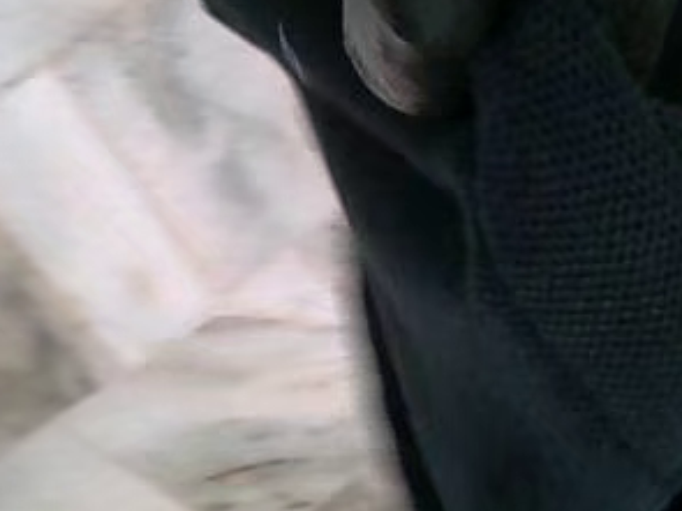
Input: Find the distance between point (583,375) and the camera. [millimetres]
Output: 71mm
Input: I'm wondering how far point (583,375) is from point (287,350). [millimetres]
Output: 870mm
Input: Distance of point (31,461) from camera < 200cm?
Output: Yep
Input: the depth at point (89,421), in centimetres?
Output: 94.6cm
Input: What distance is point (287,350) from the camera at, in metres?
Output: 0.934m
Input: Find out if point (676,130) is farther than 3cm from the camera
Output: Yep
